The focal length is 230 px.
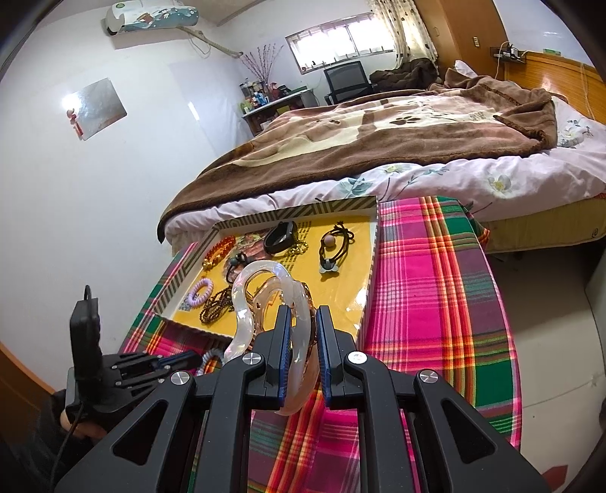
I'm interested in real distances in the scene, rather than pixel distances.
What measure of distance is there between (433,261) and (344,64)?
8.534ft

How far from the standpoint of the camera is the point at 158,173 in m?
1.376

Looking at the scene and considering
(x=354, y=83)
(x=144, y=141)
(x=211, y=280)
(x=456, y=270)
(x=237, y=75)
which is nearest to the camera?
(x=456, y=270)

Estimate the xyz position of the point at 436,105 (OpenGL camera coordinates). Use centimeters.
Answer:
(67.6, 74.2, -84.3)

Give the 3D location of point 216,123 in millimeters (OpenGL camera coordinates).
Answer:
(-814, 1255, -1873)

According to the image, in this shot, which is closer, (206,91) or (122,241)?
(122,241)

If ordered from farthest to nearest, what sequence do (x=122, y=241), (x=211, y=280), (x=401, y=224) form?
1. (x=122, y=241)
2. (x=211, y=280)
3. (x=401, y=224)

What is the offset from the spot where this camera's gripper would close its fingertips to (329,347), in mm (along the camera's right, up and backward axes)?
(10, 1, 46)

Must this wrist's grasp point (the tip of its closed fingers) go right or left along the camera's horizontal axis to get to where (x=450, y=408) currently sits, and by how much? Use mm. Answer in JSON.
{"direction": "right", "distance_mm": 43}

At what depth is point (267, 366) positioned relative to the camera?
75 mm

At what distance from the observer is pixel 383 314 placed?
0.717 feet

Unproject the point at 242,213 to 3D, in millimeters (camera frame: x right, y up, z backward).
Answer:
(-177, 124, -677)

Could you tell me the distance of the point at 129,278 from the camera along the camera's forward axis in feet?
3.822

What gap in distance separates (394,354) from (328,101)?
2.358 metres

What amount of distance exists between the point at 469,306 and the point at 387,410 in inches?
7.48

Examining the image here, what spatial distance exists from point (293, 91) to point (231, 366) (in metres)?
2.820

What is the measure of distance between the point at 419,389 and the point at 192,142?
2098 millimetres

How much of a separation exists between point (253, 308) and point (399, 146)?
66.7cm

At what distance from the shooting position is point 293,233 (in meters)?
0.345

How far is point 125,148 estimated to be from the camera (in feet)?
3.620

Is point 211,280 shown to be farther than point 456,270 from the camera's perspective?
Yes

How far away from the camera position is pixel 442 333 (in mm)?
175

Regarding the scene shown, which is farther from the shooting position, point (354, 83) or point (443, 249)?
point (354, 83)

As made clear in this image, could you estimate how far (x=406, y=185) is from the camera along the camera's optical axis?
46.3cm

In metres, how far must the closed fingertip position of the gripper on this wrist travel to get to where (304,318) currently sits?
0.022

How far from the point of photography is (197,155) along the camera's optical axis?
5.585ft

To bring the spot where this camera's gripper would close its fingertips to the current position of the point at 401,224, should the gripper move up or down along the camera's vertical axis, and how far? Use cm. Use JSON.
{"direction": "up", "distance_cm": 7.8}
